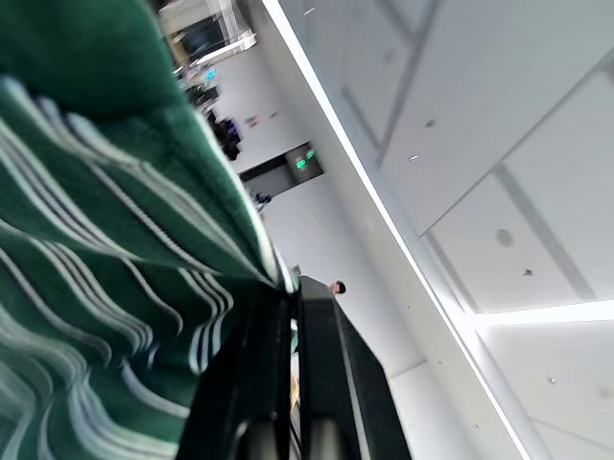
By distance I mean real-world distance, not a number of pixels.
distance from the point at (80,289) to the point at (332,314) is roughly 8.4 cm
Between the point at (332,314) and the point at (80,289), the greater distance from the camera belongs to the point at (80,289).
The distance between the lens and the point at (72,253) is 9.0 cm.
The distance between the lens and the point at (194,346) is 10.3 cm.
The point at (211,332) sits 10.1 cm from the camera.
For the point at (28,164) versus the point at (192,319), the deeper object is the point at (192,319).
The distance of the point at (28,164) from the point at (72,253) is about 2.9 cm.
